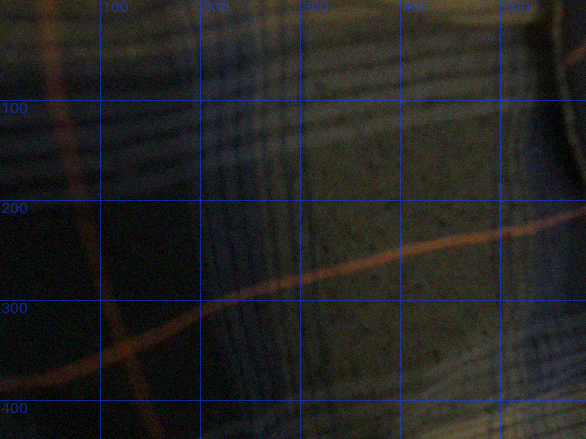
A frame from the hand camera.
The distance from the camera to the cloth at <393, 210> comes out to 0.089 metres.
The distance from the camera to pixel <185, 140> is 0.079 metres.
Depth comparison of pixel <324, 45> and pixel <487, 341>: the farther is pixel <487, 341>.
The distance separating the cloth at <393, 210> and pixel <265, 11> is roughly 0.039 metres.
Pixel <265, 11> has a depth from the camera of 0.076 metres.
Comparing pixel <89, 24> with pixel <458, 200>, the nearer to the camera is pixel <89, 24>.
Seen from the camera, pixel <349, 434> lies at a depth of 0.095 metres.
